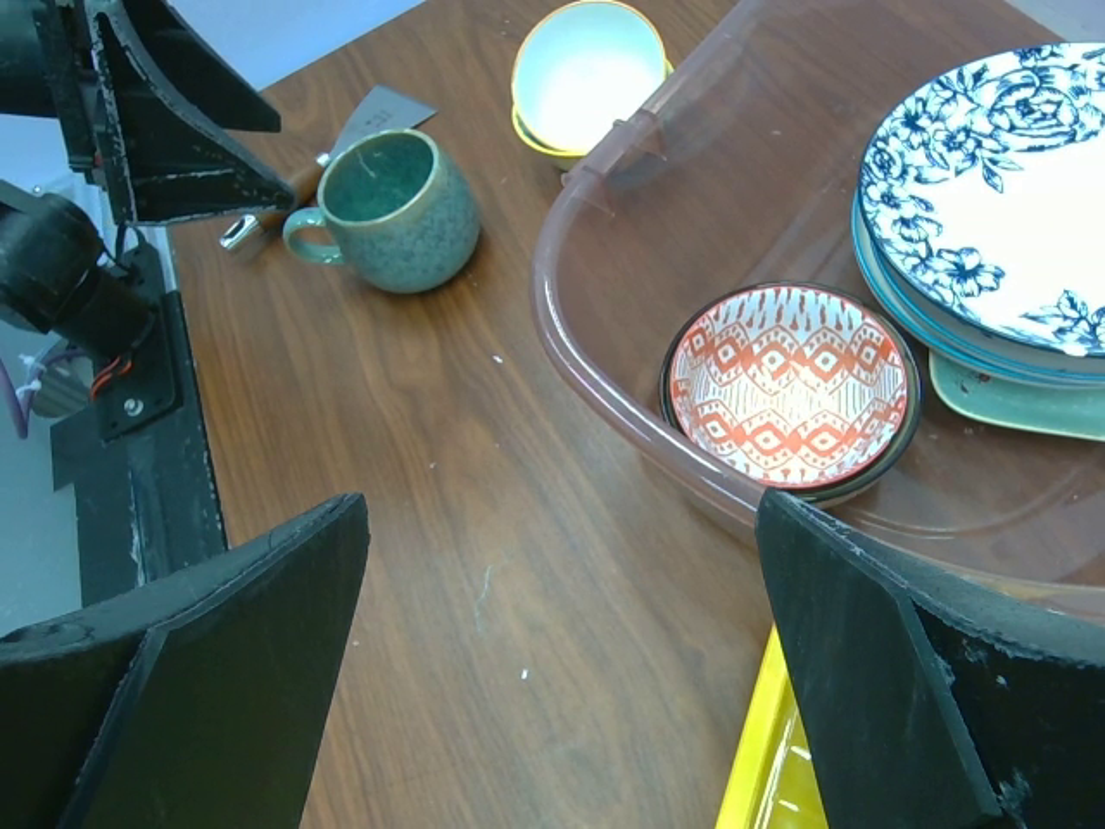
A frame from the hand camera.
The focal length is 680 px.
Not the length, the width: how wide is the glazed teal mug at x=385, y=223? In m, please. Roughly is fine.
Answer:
0.12 m
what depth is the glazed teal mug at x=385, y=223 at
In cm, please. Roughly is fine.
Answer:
45 cm
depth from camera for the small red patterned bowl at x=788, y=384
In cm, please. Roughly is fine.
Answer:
39 cm
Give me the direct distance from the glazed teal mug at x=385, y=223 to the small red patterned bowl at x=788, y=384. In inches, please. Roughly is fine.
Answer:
11 in
